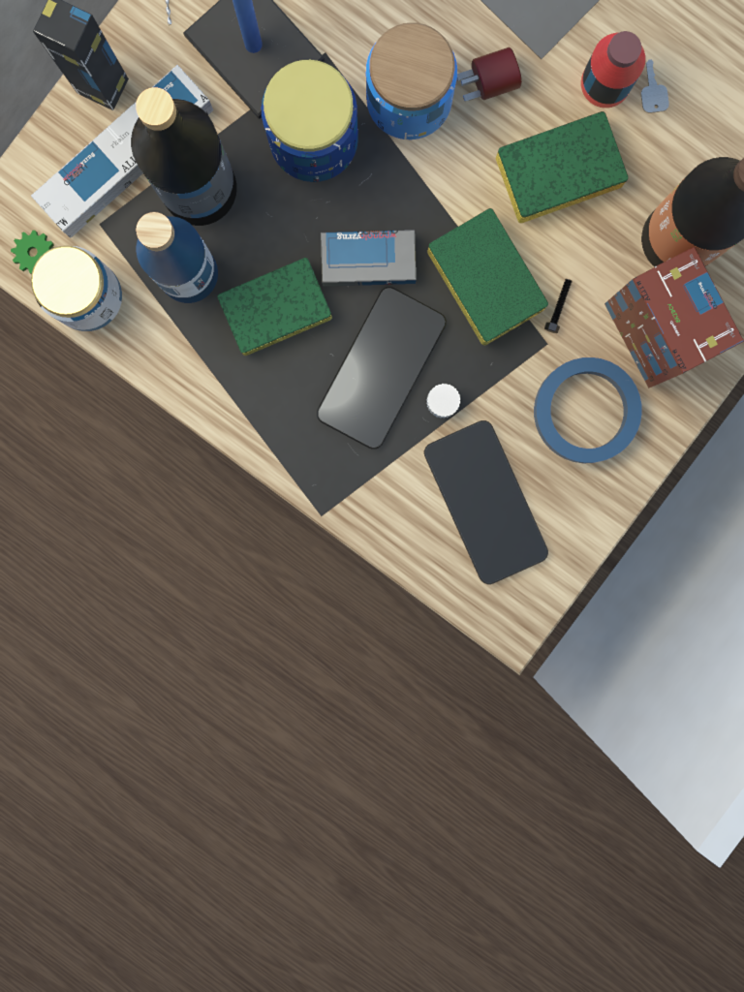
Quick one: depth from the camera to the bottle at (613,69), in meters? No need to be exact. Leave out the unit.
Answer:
1.4
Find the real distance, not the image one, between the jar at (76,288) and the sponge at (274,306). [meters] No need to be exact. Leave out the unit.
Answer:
0.2
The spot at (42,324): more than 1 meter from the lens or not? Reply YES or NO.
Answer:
YES
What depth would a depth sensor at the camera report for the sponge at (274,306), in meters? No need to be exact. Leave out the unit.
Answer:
1.4
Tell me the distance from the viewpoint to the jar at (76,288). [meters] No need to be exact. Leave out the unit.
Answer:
1.4
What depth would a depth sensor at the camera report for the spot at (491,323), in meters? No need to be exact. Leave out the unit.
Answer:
1.4
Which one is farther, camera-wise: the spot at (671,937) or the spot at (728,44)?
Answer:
spot at (671,937)
